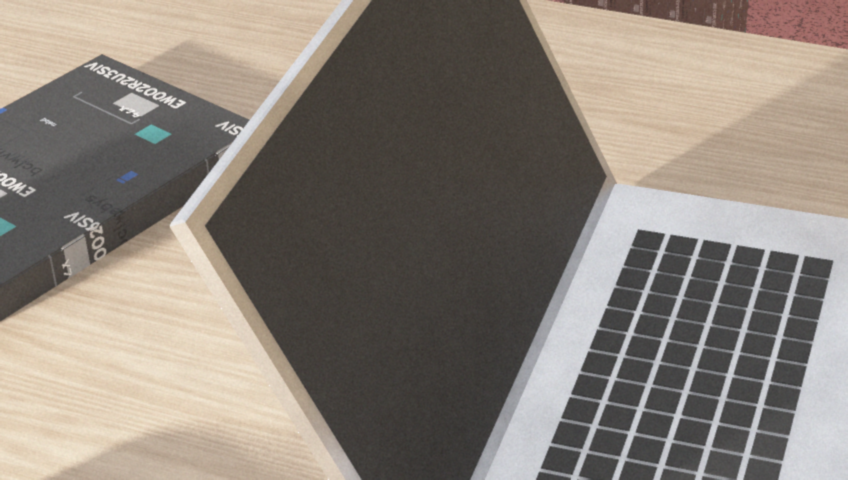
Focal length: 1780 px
Operator: what depth is the surface at (652,450) at
Use a full sentence.
Robot: From where the picture was taken, the surface at (652,450) is about 870 mm away.
Operator: Which sits further from the lens, the surface at (277,60) or the surface at (789,379)? Use a full sentence.
Robot: As for the surface at (789,379) and the surface at (277,60), the farther away is the surface at (277,60).
Operator: Checking: how far is the surface at (762,222) from my camera right now? Use a full sentence.
Robot: The surface at (762,222) lies at roughly 1022 mm from the camera.
Operator: Is the surface at (208,226) more than 1600 mm from where the picture was taken? Reply YES or NO.
Robot: NO
Operator: Could you estimate how far the surface at (515,356) is from the camera? Use a full sentence.
Robot: The picture puts the surface at (515,356) at a depth of 910 mm.
Operator: How far is the surface at (701,216) from me, looking through this camera? Use a full sentence.
Robot: Judging by eye, the surface at (701,216) is 1029 mm from the camera.
Operator: What is the distance between the surface at (208,226) and the surface at (701,216), measured point to point? Use a full sentence.
Robot: The estimated distance from the surface at (701,216) to the surface at (208,226) is 399 mm.
Operator: I need the actual distance from the surface at (277,60) to the surface at (789,379), not the on-screen one. Use a full sentence.
Robot: The estimated distance from the surface at (789,379) to the surface at (277,60) is 464 mm.
